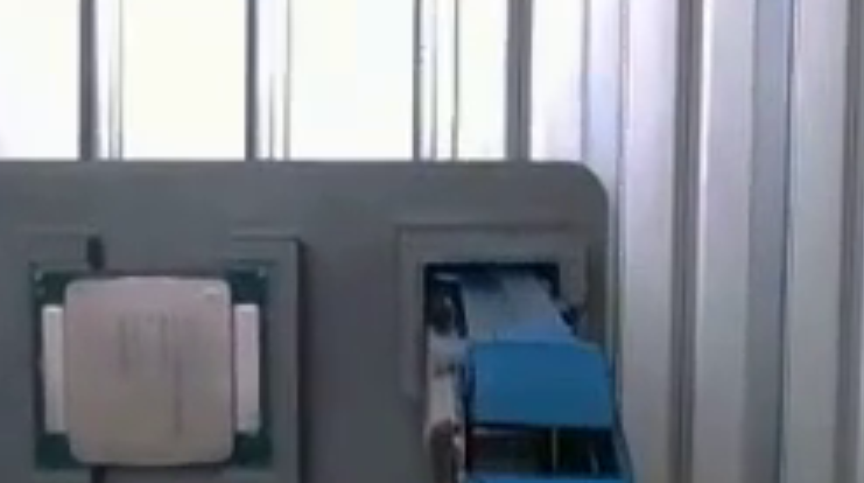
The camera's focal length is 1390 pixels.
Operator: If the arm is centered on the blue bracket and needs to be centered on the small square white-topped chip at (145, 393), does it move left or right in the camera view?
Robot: left
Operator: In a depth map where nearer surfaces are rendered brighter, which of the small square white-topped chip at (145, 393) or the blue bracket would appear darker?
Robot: the small square white-topped chip
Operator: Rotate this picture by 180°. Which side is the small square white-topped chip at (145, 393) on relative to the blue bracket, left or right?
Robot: right
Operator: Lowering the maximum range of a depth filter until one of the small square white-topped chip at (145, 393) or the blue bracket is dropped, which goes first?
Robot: the small square white-topped chip
